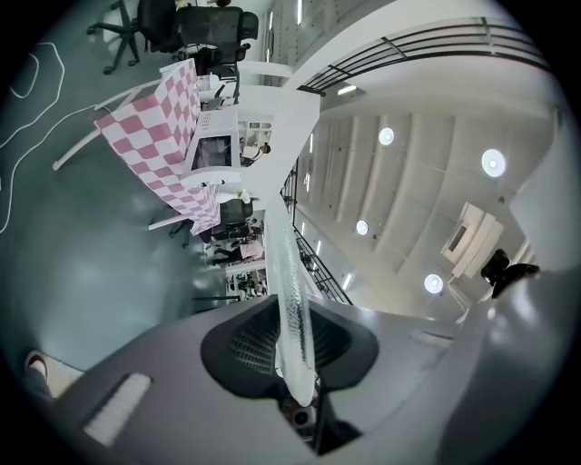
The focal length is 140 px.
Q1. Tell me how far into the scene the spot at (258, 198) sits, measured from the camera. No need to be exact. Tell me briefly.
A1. Roughly 428 cm from the viewpoint.

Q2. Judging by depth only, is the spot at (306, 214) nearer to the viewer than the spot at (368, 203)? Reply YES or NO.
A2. NO

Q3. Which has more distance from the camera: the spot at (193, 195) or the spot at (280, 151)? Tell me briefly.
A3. The spot at (280, 151) is further away.

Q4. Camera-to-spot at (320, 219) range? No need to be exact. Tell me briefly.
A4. The camera is 746 cm from the spot at (320, 219).

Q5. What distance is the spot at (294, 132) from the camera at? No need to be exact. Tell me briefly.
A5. It's about 352 cm away.

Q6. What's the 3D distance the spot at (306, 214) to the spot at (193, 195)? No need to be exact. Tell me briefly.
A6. 726 cm or so.

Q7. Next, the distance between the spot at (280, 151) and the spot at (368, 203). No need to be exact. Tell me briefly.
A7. Best guess: 421 cm.

